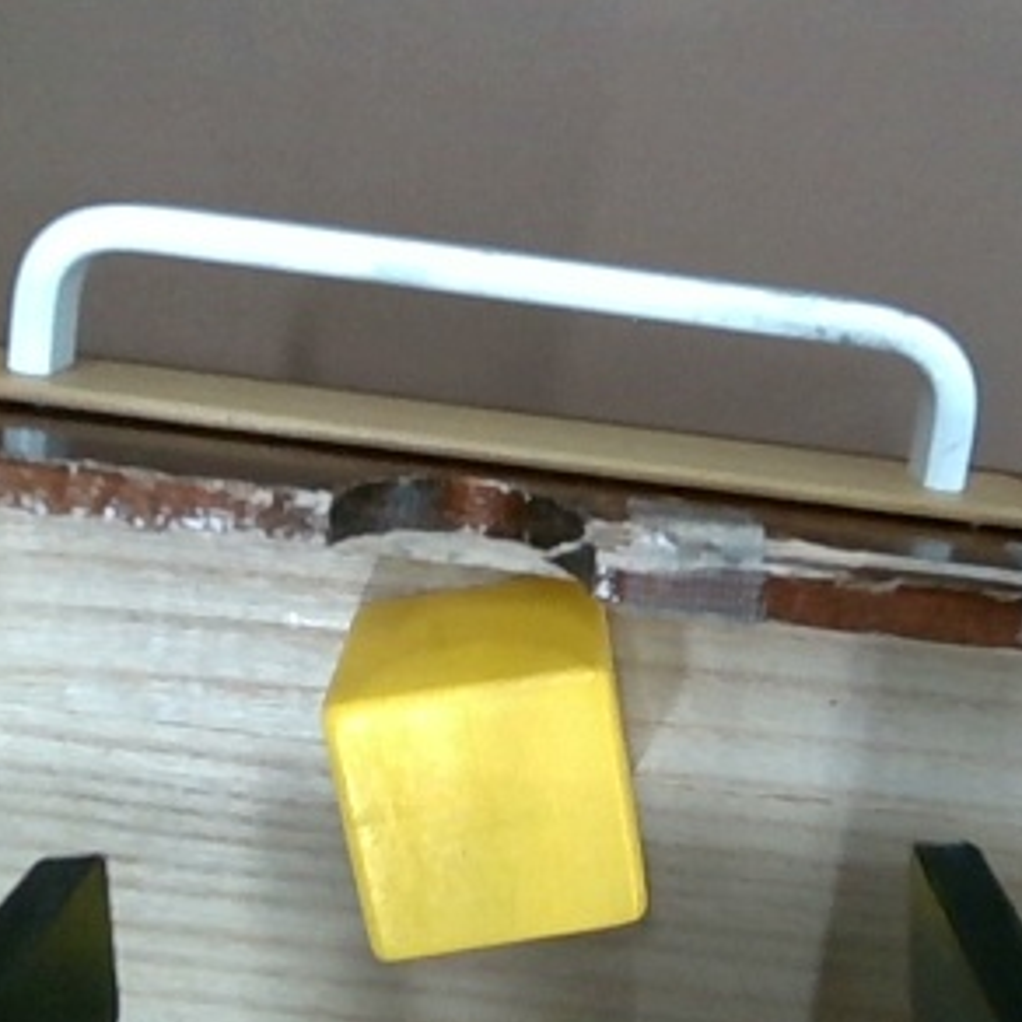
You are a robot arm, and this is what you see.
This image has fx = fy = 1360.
If the yellow block at 474,726 drifted to the left in the image and the white handle at 155,232 didn't move, would the two get closer horizontally? Return JSON. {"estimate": "yes"}
Turn the picture a quarter turn clockwise: would the white handle at 155,232 be above or below the yellow block at 474,726? Return JSON. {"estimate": "above"}
